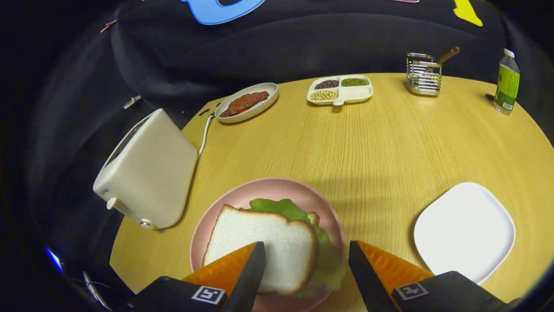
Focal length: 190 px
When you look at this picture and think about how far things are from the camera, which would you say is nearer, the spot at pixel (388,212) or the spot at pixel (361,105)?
The spot at pixel (388,212) is nearer the lens.
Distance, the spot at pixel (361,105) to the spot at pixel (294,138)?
Best guess: 6.7 inches.
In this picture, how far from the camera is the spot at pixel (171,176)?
Maybe 12.1 inches.
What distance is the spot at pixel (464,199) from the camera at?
I'd estimate 5.6 inches.
